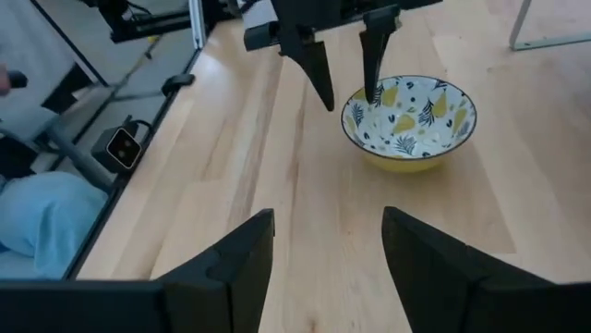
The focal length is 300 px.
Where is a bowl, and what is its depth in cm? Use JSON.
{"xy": [409, 129], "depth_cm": 32.7}
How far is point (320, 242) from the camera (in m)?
0.279
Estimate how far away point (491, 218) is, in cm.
25.6
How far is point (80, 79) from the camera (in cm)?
248.0
